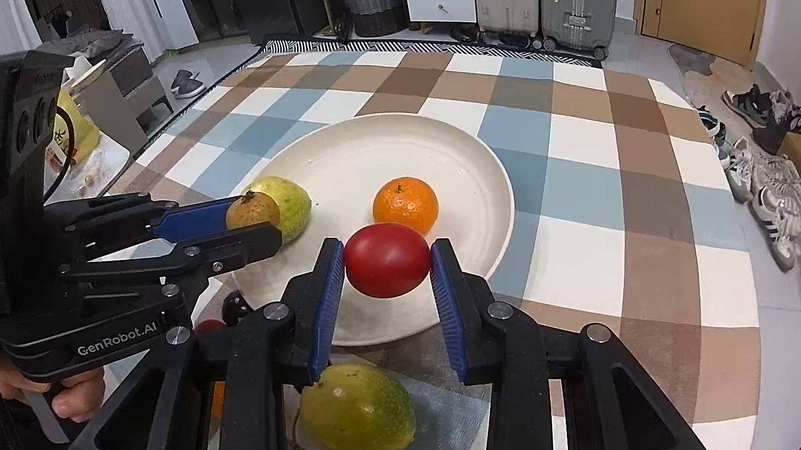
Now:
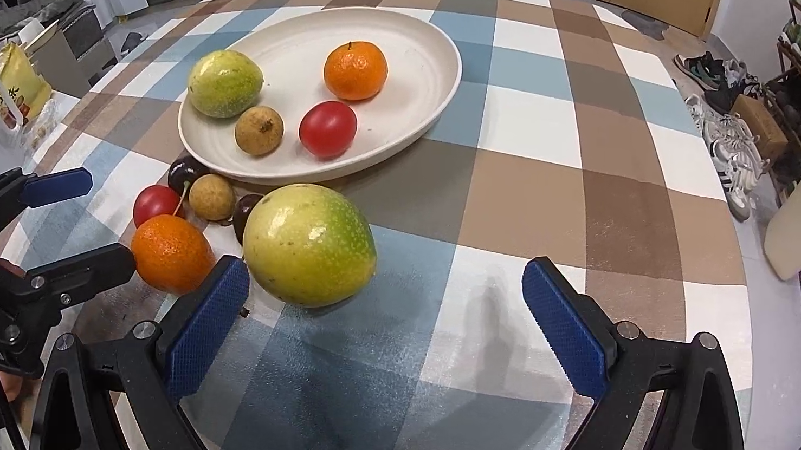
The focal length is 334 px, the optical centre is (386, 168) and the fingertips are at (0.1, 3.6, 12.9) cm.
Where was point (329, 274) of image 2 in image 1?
[374, 447]
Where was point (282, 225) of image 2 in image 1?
[334, 413]
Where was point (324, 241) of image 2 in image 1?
[370, 428]
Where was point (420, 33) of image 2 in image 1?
[471, 151]
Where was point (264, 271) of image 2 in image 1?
[320, 439]
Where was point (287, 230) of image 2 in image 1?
[339, 418]
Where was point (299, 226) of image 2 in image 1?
[349, 416]
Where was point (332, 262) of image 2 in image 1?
[376, 441]
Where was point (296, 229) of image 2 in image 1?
[347, 418]
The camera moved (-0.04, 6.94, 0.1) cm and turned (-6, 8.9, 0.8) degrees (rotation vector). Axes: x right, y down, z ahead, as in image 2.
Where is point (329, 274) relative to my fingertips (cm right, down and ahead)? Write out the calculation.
Same point in image 1: (374, 447)
Lens distortion: too large to triangulate
Depth by eye ≈ 11.2 cm
Right of the camera ≈ -2.0 cm
Down from the camera ≈ 3.8 cm
From the fingertips = (right, down, depth) − fingertips = (-2.0, 3.8, 11.2) − (0.1, 3.6, 12.9) = (-2.1, 0.2, -1.7) cm
If I closed now, would that point be between the fingertips? maybe
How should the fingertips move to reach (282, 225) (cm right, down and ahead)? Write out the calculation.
Same point in image 1: (334, 413)
Lens distortion: too large to triangulate
Depth by eye ≈ 11.3 cm
Right of the camera ≈ -3.7 cm
Down from the camera ≈ 2.0 cm
From the fingertips = (right, down, depth) − fingertips = (-3.7, 2.0, 11.3) − (0.1, 3.6, 12.9) = (-3.8, -1.6, -1.6) cm
If I closed now, would that point be between the fingertips? no
